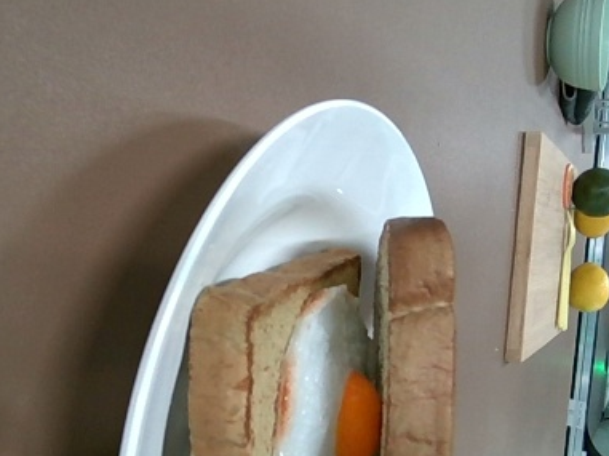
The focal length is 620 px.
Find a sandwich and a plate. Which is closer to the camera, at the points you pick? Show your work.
Sandwich: at (301, 400), depth ≈ 18.1 cm
Plate: at (333, 172), depth ≈ 21.9 cm
Depths: 18.1 < 21.9
Closer to the camera: sandwich
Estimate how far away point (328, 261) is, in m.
0.224
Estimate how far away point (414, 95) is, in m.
0.350
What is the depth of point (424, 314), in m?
0.177
